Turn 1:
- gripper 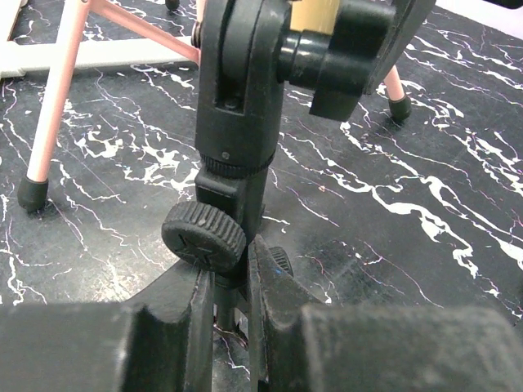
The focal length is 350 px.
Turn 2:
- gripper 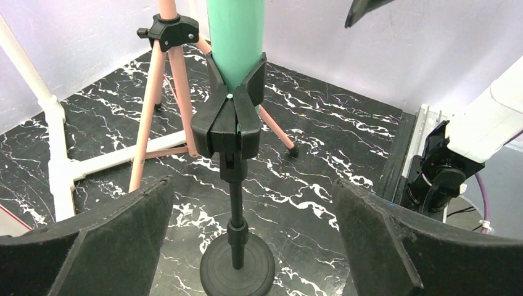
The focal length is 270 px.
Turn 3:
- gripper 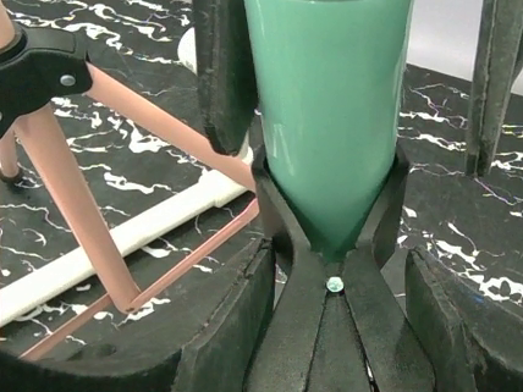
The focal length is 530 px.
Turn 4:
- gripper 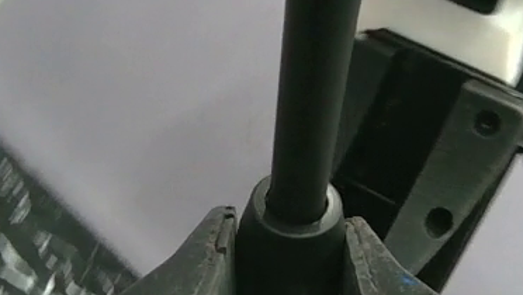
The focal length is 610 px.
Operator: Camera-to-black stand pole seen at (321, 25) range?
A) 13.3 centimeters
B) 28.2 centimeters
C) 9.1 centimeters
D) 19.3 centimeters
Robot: C
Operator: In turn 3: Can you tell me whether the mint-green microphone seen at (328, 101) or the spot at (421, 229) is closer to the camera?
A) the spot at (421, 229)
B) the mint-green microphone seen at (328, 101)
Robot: B
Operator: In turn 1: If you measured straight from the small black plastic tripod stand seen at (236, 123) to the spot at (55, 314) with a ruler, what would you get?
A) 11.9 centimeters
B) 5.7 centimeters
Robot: B
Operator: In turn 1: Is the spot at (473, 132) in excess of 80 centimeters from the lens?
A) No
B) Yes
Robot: A
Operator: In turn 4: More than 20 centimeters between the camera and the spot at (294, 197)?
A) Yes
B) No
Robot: B
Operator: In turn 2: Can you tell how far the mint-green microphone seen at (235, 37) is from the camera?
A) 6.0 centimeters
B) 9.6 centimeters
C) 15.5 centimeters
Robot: C
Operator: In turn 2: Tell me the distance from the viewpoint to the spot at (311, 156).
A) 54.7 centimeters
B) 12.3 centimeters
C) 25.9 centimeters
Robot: A
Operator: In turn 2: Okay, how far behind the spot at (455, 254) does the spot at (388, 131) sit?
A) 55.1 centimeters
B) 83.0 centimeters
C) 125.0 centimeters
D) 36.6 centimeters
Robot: A
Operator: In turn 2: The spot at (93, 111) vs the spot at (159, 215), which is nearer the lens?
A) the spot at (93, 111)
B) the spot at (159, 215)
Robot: B
